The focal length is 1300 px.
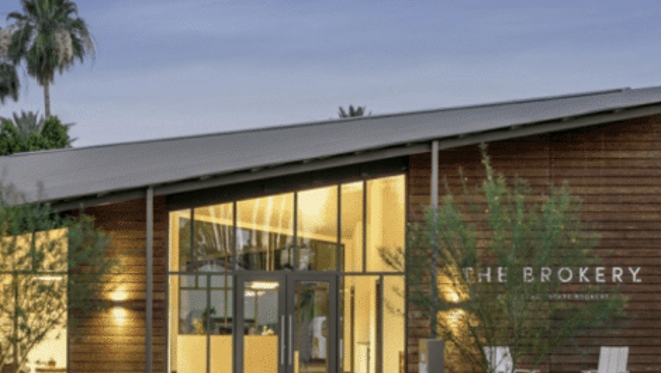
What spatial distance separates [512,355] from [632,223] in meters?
5.38

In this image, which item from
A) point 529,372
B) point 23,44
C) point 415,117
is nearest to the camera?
point 529,372

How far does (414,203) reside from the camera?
22.7 meters

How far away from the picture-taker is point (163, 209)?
74.5 feet

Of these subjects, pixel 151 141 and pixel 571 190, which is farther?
pixel 151 141

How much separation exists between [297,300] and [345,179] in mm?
2288

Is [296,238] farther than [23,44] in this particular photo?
No

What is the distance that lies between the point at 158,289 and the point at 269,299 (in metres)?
1.95

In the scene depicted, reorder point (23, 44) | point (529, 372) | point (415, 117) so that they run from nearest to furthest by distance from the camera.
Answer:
point (529, 372), point (415, 117), point (23, 44)

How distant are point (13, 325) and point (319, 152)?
5.75 metres

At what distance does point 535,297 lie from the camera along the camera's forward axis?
18574 mm

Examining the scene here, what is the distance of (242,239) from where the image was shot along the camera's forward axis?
22.7 meters

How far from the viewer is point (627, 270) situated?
74.9ft

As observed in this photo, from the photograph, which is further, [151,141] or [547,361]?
[151,141]

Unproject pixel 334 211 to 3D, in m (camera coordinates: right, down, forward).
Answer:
(0.06, 0.45, 22.89)

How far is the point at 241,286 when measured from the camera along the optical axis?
22673 millimetres

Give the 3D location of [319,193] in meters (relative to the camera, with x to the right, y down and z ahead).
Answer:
(-0.19, 0.12, 22.88)

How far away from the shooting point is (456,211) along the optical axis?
20.0 metres

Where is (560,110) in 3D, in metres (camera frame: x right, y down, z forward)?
(3.99, -1.32, 22.65)

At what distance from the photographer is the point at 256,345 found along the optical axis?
22.6 meters

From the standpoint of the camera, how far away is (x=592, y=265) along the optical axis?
74.6ft

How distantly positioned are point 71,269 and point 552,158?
28.1 ft

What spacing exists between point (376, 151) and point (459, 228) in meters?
3.33
